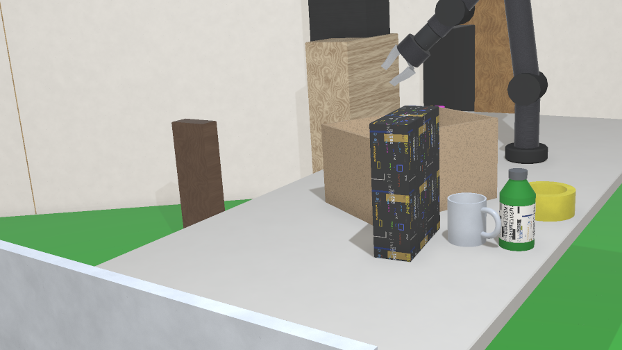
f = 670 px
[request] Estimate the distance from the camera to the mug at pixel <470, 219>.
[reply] 113 centimetres
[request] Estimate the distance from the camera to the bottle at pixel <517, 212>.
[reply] 110 centimetres
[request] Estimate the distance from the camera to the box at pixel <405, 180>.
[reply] 106 centimetres
